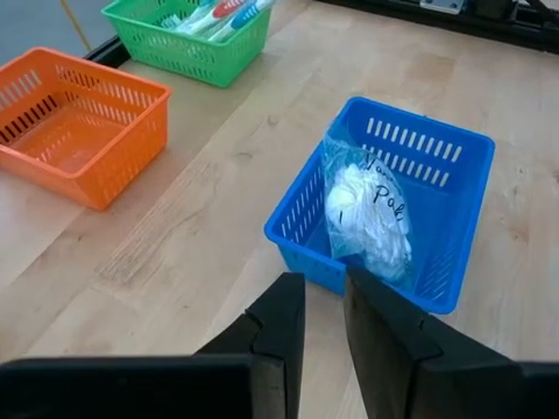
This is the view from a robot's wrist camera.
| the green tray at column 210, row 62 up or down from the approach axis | up |
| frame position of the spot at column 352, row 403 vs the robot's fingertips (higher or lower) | lower |
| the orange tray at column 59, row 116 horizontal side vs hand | left |
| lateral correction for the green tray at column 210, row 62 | left |
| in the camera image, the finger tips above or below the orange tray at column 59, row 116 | below |
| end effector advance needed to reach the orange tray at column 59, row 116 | 27 cm |
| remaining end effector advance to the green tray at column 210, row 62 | 30 cm |
